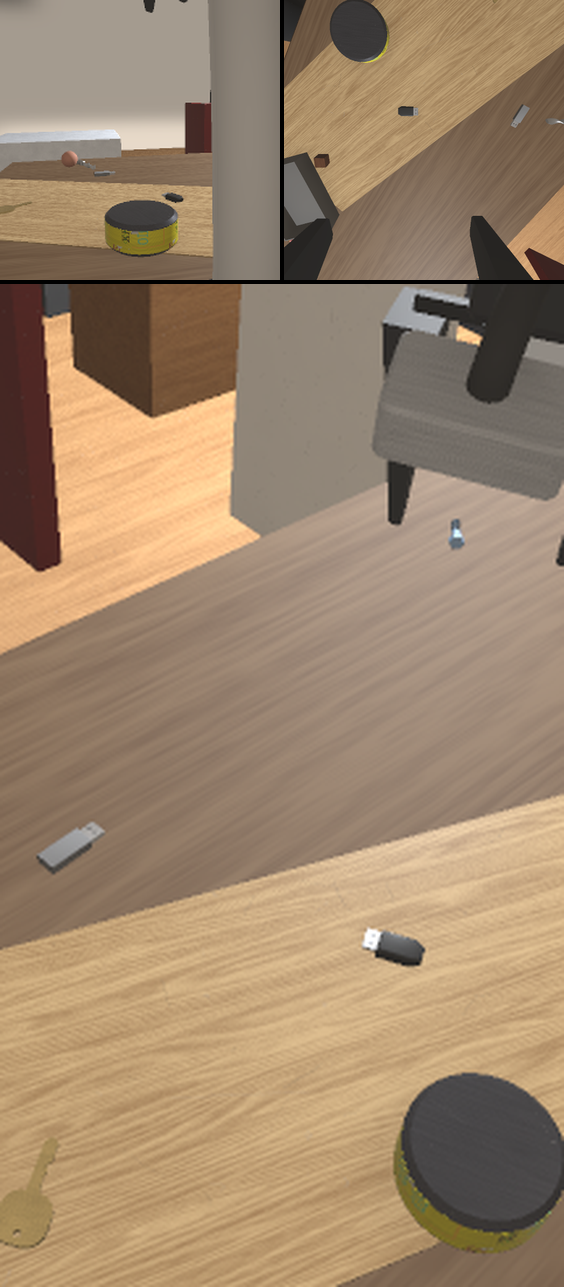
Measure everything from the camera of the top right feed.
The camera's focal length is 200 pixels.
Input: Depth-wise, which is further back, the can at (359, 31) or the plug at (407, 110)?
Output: The plug
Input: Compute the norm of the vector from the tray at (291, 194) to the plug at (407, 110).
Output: 12 inches
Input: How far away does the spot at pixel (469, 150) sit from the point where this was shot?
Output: 16 inches
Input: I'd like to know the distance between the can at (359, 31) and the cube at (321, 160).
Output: 9 inches
